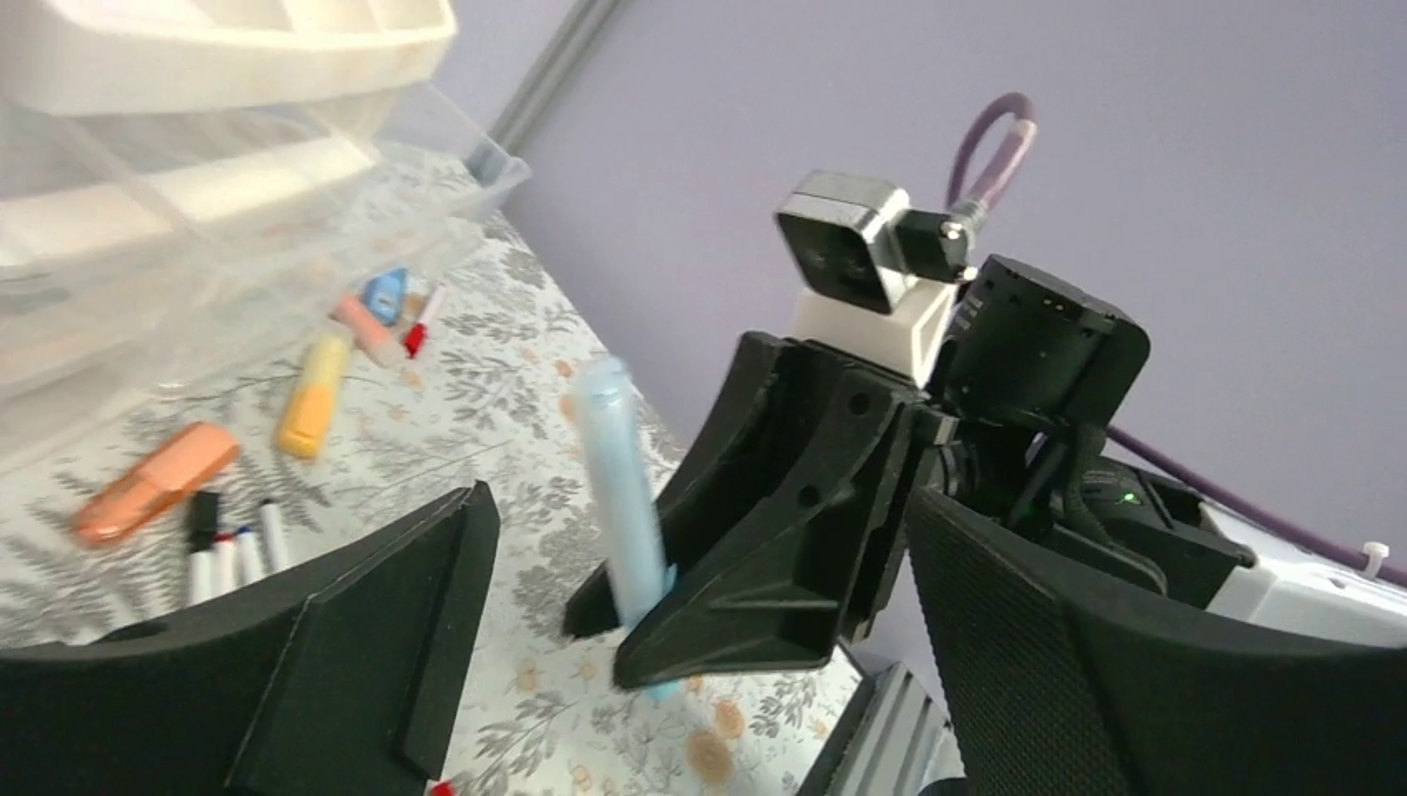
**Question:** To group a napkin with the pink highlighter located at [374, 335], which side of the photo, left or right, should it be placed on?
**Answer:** Left.

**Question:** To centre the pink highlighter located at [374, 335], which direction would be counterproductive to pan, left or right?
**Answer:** Right.

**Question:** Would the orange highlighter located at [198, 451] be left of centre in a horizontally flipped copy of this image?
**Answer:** No.

